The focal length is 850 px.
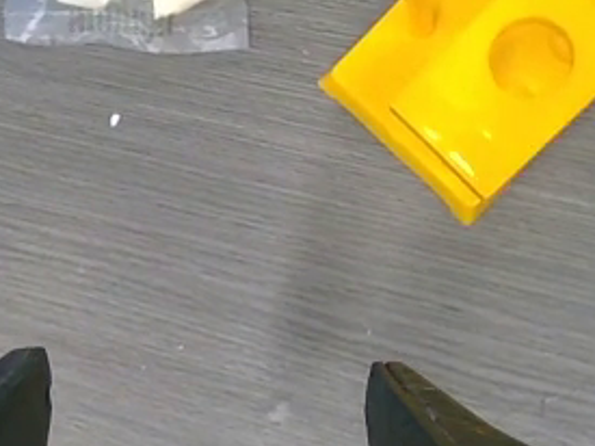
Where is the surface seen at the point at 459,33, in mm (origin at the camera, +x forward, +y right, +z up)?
(238, 43, 51)

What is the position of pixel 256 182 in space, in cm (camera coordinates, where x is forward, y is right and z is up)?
(33.9, -1.7, 1.6)

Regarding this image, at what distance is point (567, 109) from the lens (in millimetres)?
233

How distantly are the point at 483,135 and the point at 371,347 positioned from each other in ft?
0.396

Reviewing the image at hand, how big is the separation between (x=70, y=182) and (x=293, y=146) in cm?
9.5

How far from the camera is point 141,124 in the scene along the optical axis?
0.346 metres

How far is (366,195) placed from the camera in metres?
0.332

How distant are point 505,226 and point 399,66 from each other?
0.234 ft

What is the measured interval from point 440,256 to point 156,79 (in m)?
0.133

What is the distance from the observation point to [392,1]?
333 mm

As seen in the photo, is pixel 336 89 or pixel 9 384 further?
pixel 336 89

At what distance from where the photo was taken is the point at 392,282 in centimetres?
33.0

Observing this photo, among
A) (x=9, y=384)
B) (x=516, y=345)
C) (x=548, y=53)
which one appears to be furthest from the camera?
(x=516, y=345)

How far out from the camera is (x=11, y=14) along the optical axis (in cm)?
32.5

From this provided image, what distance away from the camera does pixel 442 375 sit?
1.072 ft

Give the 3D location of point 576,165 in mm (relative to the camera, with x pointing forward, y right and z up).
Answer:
(322, 101, 20)

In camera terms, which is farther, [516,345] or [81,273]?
[81,273]

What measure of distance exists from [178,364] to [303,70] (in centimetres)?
12.8

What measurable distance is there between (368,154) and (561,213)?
0.243 ft

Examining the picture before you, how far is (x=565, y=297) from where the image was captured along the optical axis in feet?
1.055

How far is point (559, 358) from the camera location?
32.1 centimetres

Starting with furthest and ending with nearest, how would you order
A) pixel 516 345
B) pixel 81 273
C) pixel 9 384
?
pixel 81 273 > pixel 516 345 > pixel 9 384

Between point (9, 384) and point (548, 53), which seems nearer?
point (9, 384)
